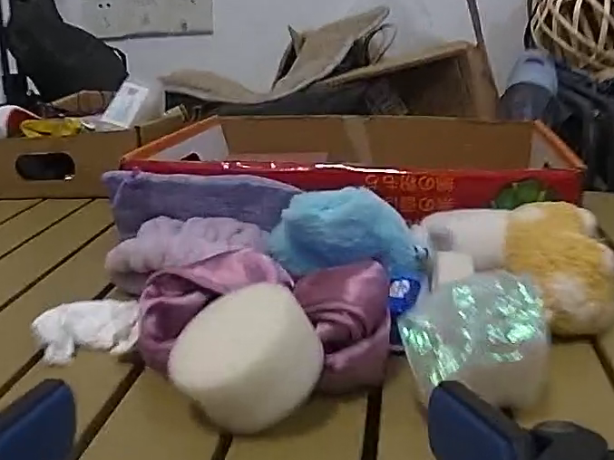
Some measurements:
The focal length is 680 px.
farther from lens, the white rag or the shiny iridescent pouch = white rag
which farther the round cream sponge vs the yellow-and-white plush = yellow-and-white plush
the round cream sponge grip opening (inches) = 2.3
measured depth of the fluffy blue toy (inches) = 14.4
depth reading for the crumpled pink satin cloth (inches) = 11.4
